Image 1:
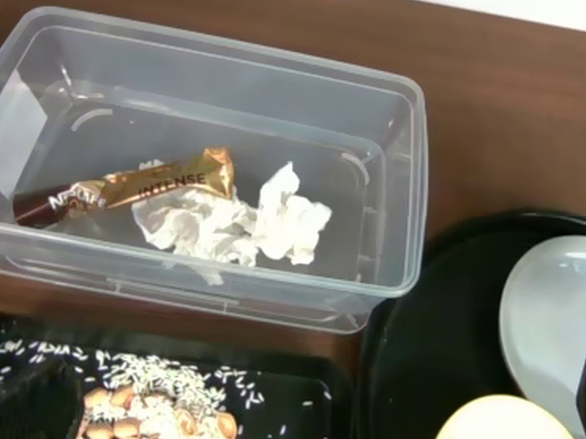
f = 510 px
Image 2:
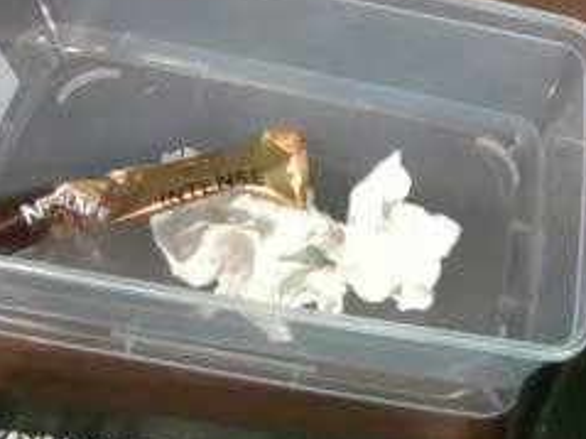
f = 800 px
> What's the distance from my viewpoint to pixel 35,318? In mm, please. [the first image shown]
397
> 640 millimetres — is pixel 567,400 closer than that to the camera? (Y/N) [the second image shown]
Y.
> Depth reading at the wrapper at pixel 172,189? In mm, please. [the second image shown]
429
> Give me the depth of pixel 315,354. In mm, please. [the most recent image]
393
